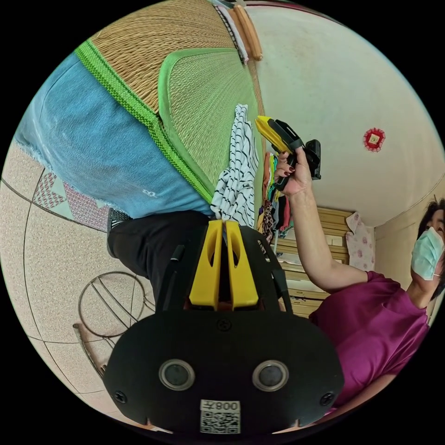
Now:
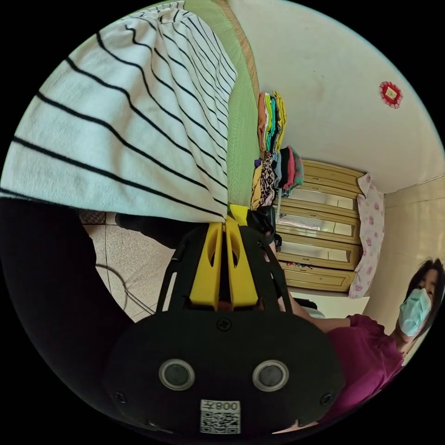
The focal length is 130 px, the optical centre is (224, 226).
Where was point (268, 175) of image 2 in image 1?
[268, 220]
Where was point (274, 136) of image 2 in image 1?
[274, 190]
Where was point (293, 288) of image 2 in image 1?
hidden
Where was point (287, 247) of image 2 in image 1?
hidden
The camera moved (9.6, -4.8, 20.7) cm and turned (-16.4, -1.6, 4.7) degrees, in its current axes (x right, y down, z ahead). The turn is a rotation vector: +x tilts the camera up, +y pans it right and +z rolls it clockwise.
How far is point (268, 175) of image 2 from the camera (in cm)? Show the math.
Match in image 1: (268, 220)
Lens distortion: small
Corrected for the turn = (268, 220) rotated by (16.4, 1.6, -4.7) degrees = (273, 177)
Shift in x = 273 − 268 = 5 px, too small to triangulate
Estimated depth ≈ 69.8 cm
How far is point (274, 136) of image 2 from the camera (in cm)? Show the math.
Match in image 1: (274, 190)
Lens distortion: too large to triangulate
Estimated depth ≈ 67.0 cm
